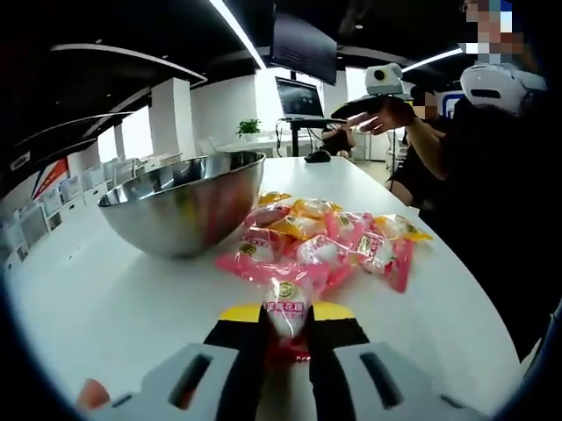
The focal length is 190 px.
Q: Tell me the distance between the camera and point (226, 142). (Unit: meters) Leave out the unit.
A: 4.3
Q: Would you say point (241, 132) sits under 4 meters away from the camera?
A: yes
Q: How far is point (253, 101) away from point (159, 225)? (Unit: meters) Leave out the unit.
A: 4.8
Q: Find the depth of point (253, 101). (Unit: meters) Leave out the unit.
A: 3.9
Q: Does point (159, 225) appear deeper in the image than point (224, 109)?
A: no
Q: Estimate depth: point (351, 96). (Unit: meters) Leave out the unit.
A: 3.8
Q: Is the separation between point (193, 274) and the camera under 0.2 meters?
A: yes
